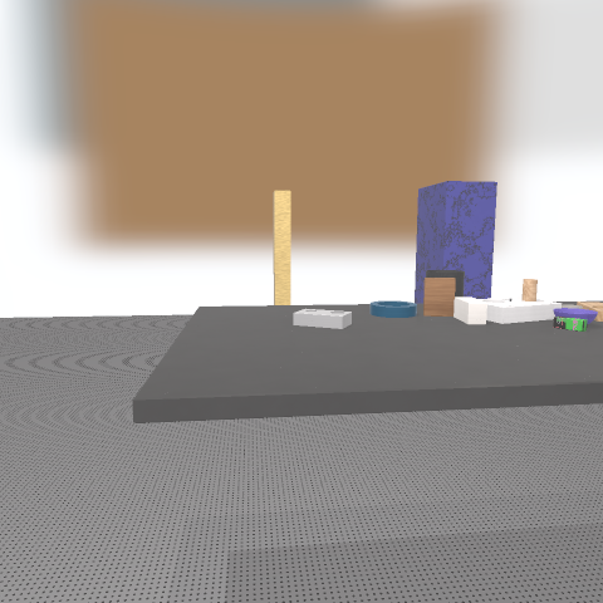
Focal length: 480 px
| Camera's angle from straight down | 82 degrees |
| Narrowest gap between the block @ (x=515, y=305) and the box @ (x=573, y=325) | 6 centimeters |
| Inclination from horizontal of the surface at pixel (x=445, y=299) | 90 degrees |
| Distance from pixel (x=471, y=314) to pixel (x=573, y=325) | 19 centimeters |
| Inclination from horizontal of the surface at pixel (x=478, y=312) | 90 degrees |
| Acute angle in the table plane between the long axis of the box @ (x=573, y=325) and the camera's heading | 41 degrees |
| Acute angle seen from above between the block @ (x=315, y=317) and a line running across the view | 23 degrees |
